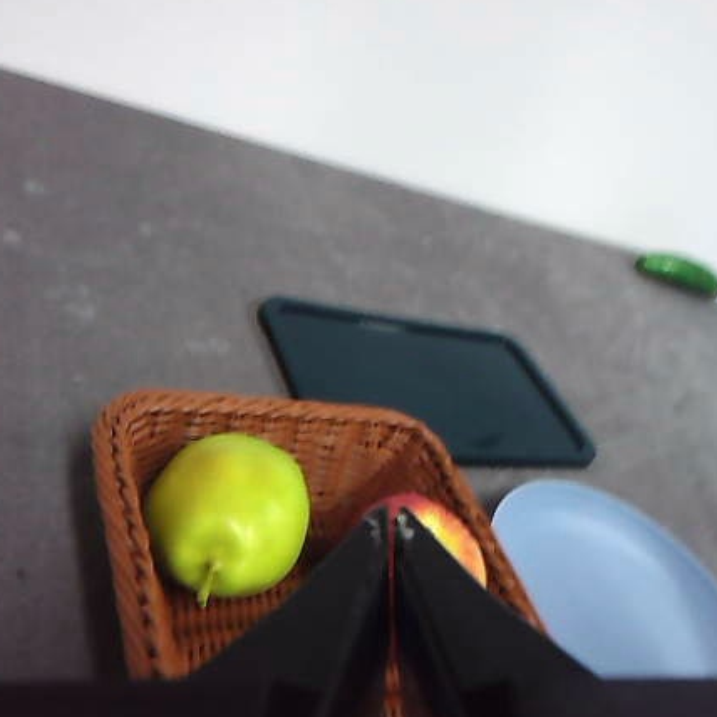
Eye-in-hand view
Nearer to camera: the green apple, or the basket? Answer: The green apple is nearer.
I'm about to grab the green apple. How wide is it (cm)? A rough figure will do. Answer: Probably around 7 cm.
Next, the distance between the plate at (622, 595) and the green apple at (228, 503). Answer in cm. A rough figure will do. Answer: roughly 32 cm
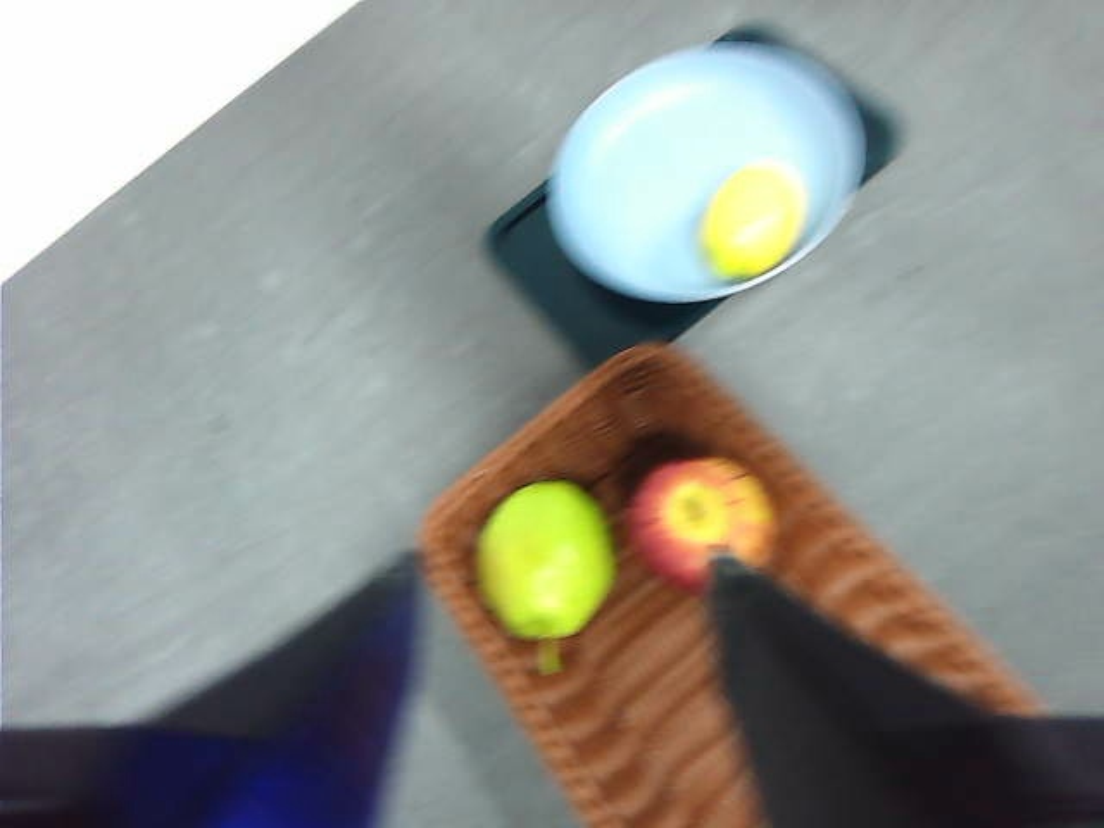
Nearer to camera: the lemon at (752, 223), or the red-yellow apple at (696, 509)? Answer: The red-yellow apple is nearer.
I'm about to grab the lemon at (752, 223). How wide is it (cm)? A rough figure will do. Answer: Probably around 8 cm.
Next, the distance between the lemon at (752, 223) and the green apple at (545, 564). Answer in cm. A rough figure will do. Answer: roughly 24 cm
